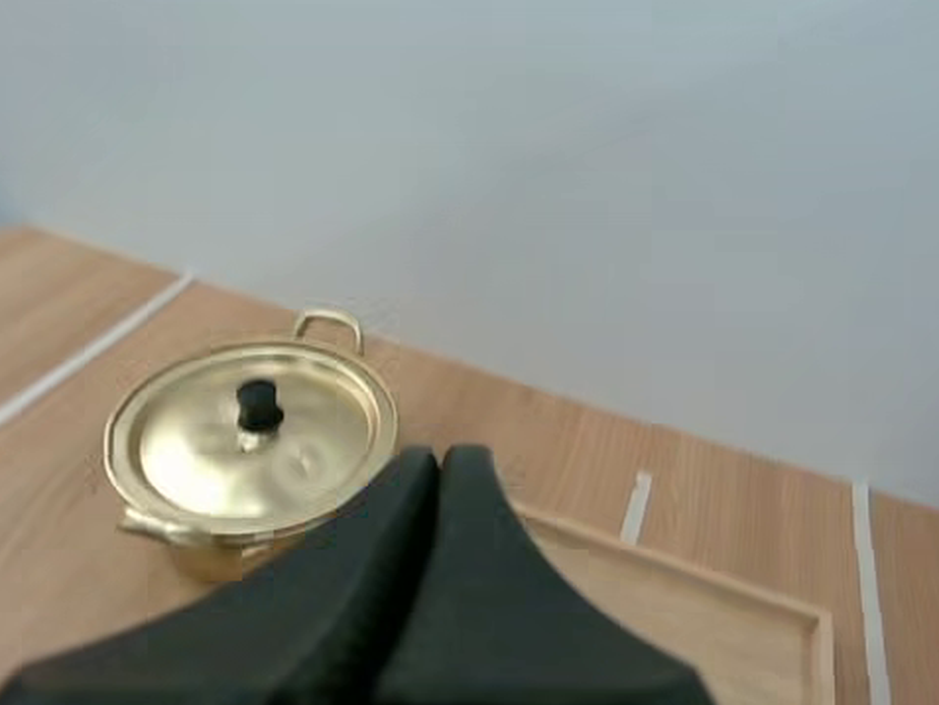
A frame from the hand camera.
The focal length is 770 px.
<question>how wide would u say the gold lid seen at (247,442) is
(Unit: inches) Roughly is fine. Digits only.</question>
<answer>6</answer>
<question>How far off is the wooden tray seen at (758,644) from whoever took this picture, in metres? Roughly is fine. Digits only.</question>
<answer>0.46</answer>
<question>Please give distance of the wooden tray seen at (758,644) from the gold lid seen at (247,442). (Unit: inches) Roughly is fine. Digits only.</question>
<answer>13</answer>
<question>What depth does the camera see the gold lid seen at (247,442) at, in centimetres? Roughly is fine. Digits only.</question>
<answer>45</answer>
